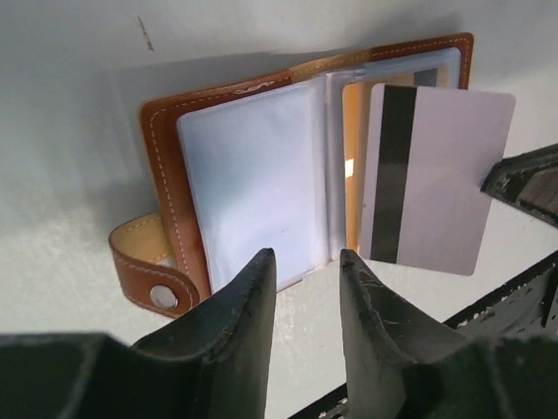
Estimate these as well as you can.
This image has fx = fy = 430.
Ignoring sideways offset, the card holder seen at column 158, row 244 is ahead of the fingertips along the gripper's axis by 0.6cm.
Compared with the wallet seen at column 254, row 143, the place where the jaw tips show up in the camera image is lower.
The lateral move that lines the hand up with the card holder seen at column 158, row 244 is 5.4cm to the left.
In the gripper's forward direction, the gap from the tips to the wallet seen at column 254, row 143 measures 4.1cm.
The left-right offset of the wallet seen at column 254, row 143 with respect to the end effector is 2.0cm to the left.
